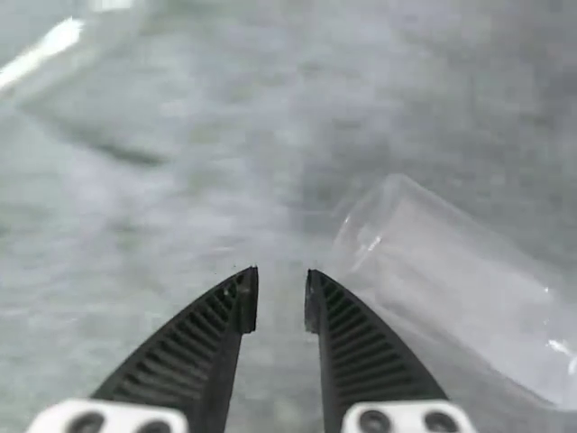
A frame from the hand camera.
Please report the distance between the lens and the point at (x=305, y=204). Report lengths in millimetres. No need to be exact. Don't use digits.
one hundred forty-eight millimetres

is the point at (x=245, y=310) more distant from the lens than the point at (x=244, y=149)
no

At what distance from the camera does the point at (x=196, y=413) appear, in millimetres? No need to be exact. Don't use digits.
seventy-eight millimetres

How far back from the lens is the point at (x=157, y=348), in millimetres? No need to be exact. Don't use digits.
ninety-five millimetres

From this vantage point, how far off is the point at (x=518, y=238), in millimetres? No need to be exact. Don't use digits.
one hundred fifty-one millimetres

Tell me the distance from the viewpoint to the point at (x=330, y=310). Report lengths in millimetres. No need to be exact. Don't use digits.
one hundred thirteen millimetres

